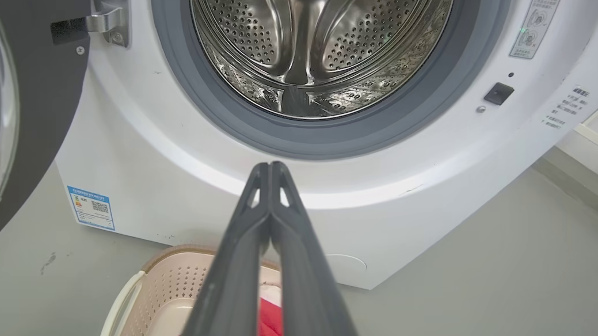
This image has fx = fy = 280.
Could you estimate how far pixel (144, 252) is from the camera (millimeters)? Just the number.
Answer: 531
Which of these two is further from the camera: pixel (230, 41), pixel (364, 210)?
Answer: pixel (230, 41)
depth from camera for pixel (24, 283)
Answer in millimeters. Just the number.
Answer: 416
